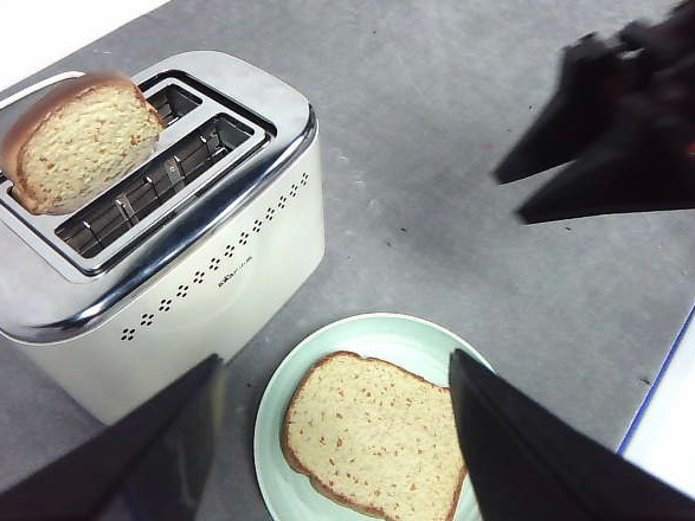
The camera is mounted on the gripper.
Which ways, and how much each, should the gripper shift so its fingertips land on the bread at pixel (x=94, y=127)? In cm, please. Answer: Left 15.9 cm, up 1.5 cm, forward 24.8 cm
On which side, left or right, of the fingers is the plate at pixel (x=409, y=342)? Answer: Right
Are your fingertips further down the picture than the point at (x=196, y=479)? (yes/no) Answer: No
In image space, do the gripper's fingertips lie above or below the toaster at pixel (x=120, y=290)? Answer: Below
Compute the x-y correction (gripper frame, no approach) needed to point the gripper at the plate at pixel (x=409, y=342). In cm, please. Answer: Right 6.1 cm, down 18.2 cm
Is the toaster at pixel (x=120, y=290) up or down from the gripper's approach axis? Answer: Down
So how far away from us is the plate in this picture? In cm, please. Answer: About 47.4 cm
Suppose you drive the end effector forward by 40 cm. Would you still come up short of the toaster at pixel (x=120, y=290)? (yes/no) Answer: No
